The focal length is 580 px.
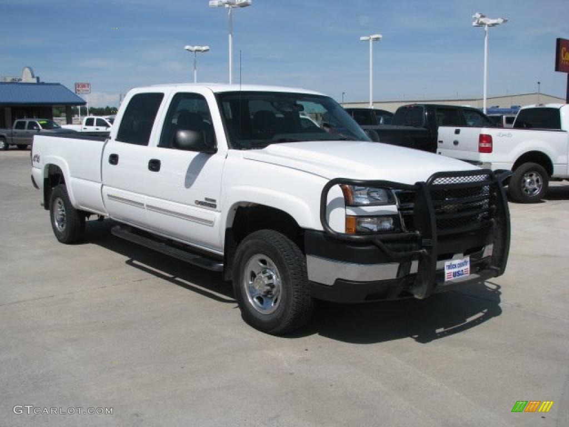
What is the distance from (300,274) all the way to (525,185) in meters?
8.95

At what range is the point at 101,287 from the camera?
20.0 feet

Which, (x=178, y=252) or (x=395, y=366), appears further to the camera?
(x=178, y=252)

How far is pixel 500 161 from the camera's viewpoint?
459 inches

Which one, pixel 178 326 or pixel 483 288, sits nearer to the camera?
pixel 178 326

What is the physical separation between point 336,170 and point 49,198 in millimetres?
5517

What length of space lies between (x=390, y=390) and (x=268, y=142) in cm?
244

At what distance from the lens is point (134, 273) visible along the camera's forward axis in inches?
261

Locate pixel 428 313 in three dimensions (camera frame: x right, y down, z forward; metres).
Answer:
(1.32, 0.92, 5.36)

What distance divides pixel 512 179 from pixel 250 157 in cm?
842

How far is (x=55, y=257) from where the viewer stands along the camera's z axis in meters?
7.36

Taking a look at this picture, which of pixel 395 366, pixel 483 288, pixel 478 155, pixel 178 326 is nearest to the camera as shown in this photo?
pixel 395 366

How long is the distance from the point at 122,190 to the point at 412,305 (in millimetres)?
3275

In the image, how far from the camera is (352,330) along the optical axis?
490 cm

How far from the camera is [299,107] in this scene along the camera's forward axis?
231 inches

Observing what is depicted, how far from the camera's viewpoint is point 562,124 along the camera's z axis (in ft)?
39.8

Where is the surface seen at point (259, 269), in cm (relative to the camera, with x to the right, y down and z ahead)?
(-21, 46, 476)

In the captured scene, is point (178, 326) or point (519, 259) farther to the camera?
point (519, 259)

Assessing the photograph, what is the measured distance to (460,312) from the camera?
211 inches

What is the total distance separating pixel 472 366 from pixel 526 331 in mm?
1017

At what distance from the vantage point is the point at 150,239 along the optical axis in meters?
6.23

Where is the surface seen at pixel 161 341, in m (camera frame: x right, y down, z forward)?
(-0.98, 1.01, 4.62)

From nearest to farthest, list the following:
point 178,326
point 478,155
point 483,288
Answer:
point 178,326 < point 483,288 < point 478,155
